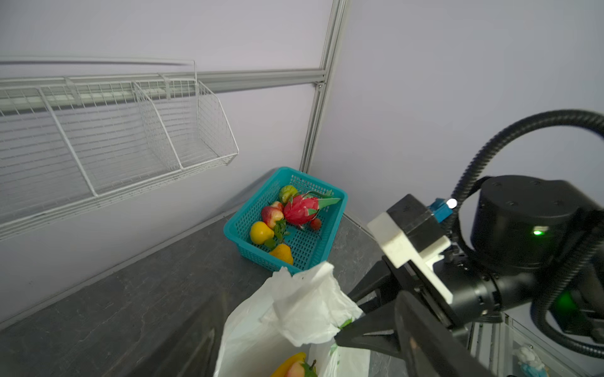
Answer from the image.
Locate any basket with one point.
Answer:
x=248, y=225
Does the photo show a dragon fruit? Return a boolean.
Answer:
True
